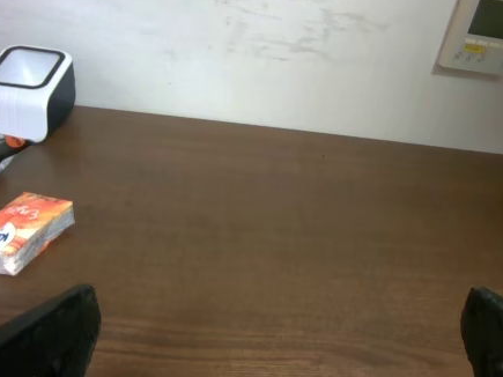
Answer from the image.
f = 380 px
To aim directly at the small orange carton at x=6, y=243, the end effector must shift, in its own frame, down.
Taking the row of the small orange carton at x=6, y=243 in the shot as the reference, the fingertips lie below it.
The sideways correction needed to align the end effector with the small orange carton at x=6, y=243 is 0.210 meters to the left.
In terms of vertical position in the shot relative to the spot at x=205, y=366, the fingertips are further up.
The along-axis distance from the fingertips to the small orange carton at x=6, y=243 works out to 0.162 meters.
